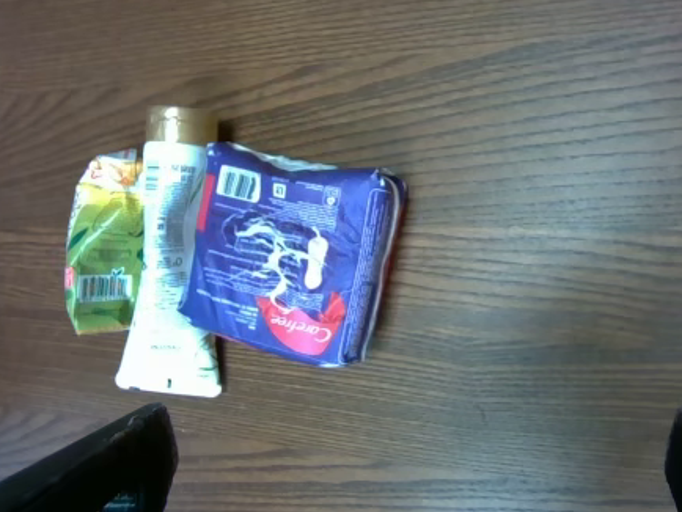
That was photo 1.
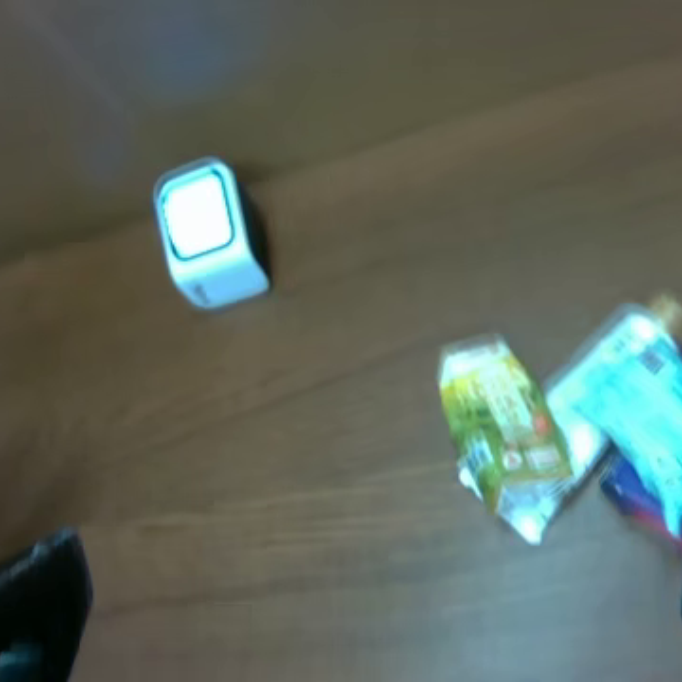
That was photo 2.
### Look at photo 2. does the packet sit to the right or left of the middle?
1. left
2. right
2

